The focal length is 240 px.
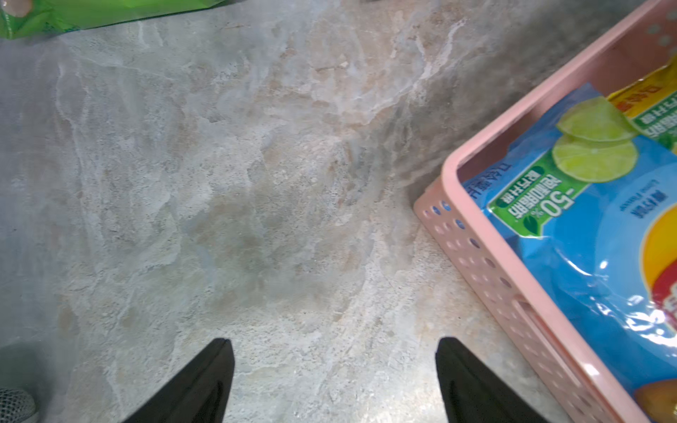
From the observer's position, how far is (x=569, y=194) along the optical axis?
0.510 ft

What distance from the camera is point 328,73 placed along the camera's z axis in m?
0.24

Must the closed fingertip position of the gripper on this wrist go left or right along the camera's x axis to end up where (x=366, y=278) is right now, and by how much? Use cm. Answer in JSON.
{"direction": "right", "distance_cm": 2.7}

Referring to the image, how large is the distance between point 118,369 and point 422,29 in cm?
40.4

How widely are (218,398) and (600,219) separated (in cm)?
22.4

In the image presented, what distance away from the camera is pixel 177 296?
0.19 m

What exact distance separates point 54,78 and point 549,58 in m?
0.50

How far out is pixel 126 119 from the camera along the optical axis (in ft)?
0.72

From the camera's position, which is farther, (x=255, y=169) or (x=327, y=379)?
(x=255, y=169)

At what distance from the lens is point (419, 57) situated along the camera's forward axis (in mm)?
250

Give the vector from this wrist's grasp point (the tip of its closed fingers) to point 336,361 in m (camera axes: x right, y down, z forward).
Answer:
(0.001, 0.058, 0.094)

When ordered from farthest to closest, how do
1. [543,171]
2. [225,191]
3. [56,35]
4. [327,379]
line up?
[56,35], [225,191], [327,379], [543,171]

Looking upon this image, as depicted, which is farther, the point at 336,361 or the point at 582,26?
the point at 582,26

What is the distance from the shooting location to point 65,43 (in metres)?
0.23

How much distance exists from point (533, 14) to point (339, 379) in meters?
0.41

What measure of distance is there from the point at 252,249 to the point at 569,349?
0.689ft

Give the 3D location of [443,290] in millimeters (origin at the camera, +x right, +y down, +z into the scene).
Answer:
(94, 60, 203)

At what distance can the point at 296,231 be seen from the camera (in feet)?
0.68

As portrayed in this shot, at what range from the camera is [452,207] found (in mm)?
137

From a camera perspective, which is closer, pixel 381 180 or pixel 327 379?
pixel 327 379

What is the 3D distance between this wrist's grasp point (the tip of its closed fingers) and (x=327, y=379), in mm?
115

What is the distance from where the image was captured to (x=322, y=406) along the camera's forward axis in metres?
0.18

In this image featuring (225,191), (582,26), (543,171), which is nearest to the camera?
(543,171)

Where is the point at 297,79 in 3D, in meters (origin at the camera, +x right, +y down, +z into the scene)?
(-0.037, -0.128, 0.238)

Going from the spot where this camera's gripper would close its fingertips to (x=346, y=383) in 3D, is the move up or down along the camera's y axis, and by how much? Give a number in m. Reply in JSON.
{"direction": "down", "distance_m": 0.073}

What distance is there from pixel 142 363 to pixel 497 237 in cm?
26.0

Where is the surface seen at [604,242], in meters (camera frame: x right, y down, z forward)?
(0.166, 0.015, 0.145)
